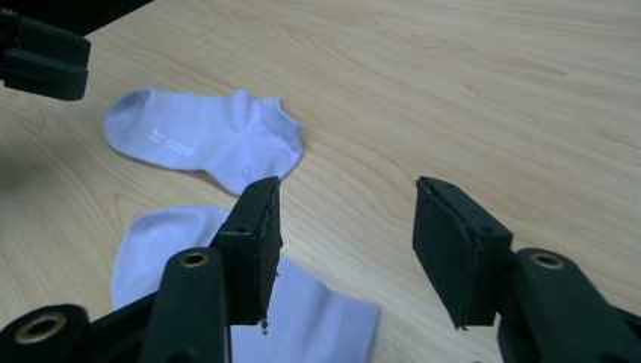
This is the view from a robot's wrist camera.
What distance is the point at x=419, y=327 from the camera at, in millimetres? Roughly is fine. Number only.
=> 156
Find the distance between the point at x=560, y=223 and the camera. Measure in millimetres. Roughly is fine. Number only.
=> 179
Is the point at x=32, y=297 further back in the scene than the point at x=610, y=105? Yes or no?
=> No
Tell me the distance from the viewpoint to the point at x=587, y=34. Measure in millimetres. Roughly is fine. Number only.
=> 280
please estimate depth for the point at x=564, y=86
Measure in millimetres. Roughly is fine. Number only.
=> 244
What depth does the camera see the point at x=557, y=70 at, in millimetres? Roughly is fine. Number only.
=> 257
